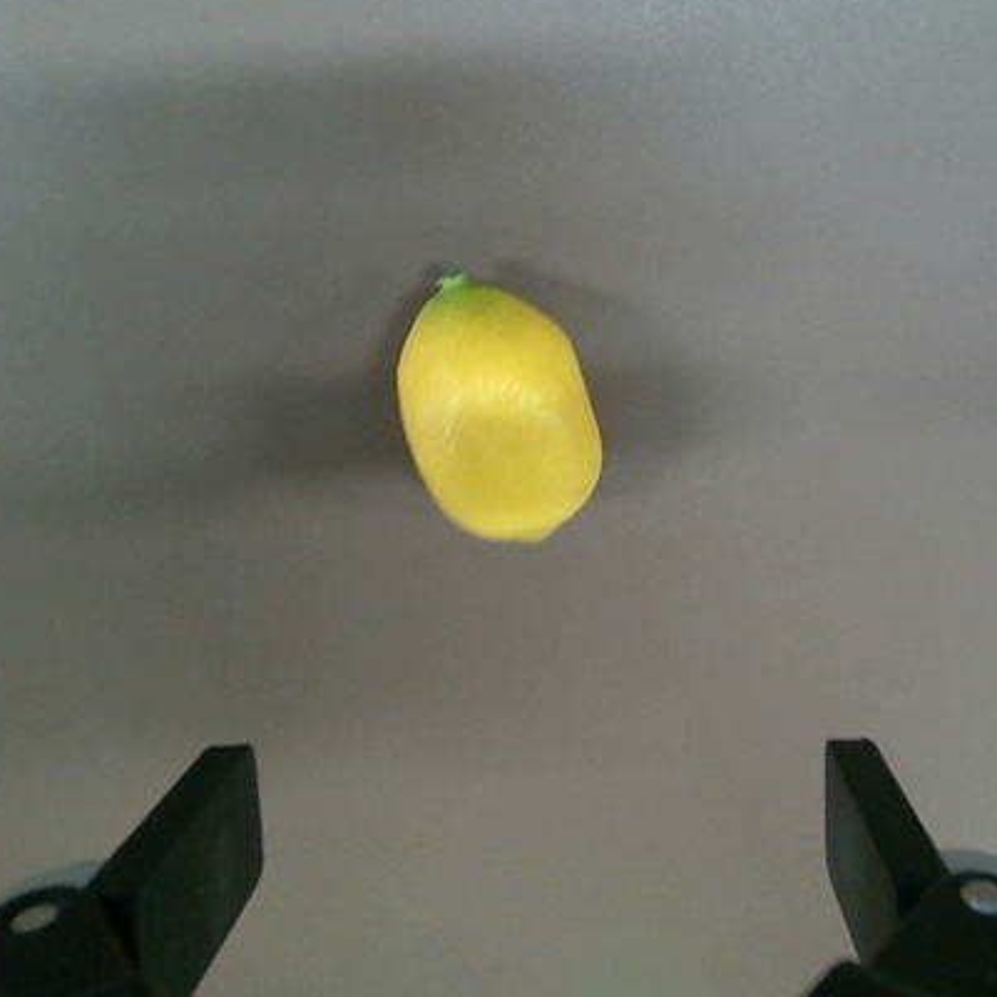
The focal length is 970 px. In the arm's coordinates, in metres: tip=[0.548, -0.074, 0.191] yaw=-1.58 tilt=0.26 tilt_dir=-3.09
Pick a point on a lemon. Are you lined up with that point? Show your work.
Lemon: pixel (498, 408)
Where the gripper would land: (559, 423)
Offset right in the image ~ -0.019 m
Offset up in the image ~ 0.006 m
Image right, in the arm's axes = (cos(yaw), sin(yaw)) = (cos(-1.58), sin(-1.58)) = (-0.009, -1.000)
Image up, in the arm's axes = (-sin(yaw), cos(yaw)) = (1.000, -0.009)
Move = offset right * image right + offset up * image up = -0.019 * (-0.009, -1.000) + 0.006 * (1.000, -0.009) = (0.006, 0.019) m
Goal = tip + move = (0.548, -0.074) + (0.006, 0.019) = (0.554, -0.055) m
Distance to move = sqrt(0.006**2 + 0.019**2) = 0.01992 m
Lined up (within 0.02 m)? 0.01992 < 0.02, so yes
